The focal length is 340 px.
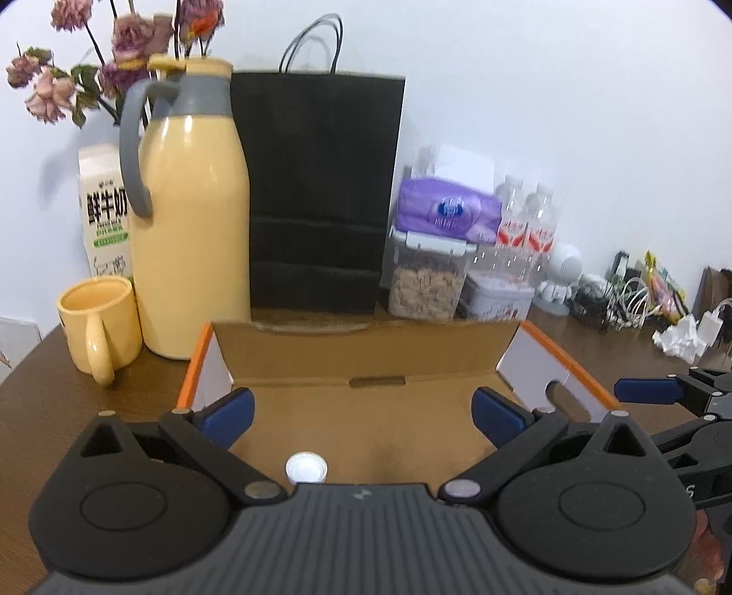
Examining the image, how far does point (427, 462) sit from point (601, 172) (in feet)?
2.121

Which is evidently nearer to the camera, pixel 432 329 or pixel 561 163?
pixel 432 329

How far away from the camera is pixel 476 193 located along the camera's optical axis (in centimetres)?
40.5

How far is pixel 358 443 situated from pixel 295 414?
6.2 cm

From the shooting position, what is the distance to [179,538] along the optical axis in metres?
0.041

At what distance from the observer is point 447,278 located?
45.1 centimetres

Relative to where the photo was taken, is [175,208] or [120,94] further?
[120,94]

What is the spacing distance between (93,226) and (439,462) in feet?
1.545

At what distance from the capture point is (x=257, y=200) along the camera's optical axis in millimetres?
417

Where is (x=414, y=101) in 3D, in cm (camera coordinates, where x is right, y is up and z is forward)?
(8.0, 32.2, 46.5)

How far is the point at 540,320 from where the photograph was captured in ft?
1.765

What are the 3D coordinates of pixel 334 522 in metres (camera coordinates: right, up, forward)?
(-0.005, -0.038, 0.051)

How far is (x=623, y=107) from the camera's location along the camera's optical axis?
463mm

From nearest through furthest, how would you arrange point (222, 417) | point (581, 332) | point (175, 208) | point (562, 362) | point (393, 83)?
point (222, 417)
point (175, 208)
point (562, 362)
point (393, 83)
point (581, 332)

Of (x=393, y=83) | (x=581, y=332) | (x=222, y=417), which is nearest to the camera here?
(x=222, y=417)

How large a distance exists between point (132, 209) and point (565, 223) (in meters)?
0.695

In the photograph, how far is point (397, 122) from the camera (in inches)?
14.79

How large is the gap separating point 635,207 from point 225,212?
0.797 meters

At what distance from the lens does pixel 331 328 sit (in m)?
0.309

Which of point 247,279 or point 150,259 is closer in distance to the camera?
point 150,259

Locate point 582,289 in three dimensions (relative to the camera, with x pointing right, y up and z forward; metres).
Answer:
(0.439, 0.034, 0.583)

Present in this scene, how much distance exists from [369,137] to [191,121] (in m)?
0.216

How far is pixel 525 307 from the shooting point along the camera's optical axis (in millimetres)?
493
